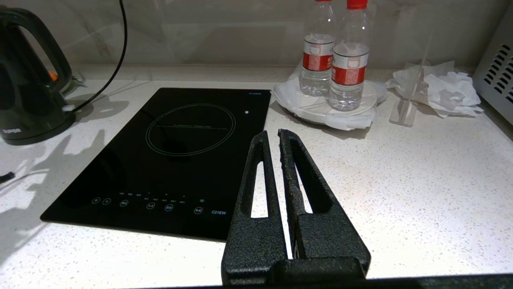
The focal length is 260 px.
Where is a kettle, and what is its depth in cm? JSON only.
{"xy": [23, 80], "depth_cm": 49.2}
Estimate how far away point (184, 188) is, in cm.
41.9
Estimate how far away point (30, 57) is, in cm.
49.6
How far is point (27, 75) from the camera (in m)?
0.495
